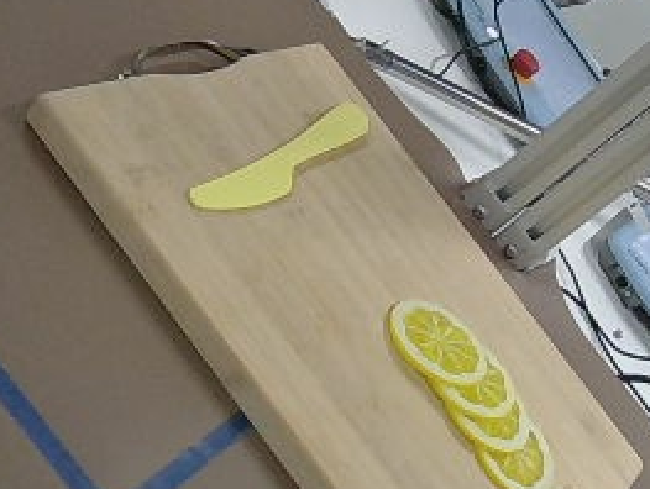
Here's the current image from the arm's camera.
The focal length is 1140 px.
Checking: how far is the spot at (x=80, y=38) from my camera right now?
596 millimetres from the camera.
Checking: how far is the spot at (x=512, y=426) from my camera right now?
587 millimetres from the camera.
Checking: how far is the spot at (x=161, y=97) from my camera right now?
579 millimetres from the camera.
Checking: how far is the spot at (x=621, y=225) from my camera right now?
1083 millimetres from the camera.
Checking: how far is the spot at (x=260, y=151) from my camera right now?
605 millimetres from the camera.
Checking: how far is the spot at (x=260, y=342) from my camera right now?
521 millimetres from the camera.
